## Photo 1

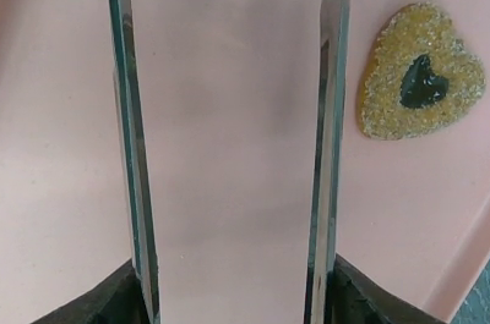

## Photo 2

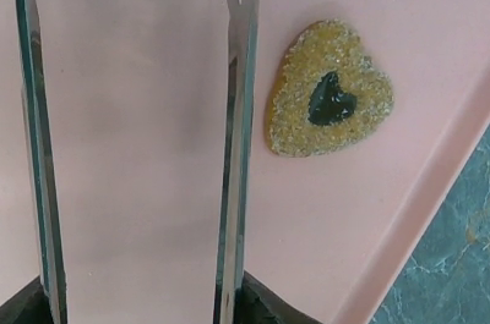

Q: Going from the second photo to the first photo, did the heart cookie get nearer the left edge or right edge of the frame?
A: right edge
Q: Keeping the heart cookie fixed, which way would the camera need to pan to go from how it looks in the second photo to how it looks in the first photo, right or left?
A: left
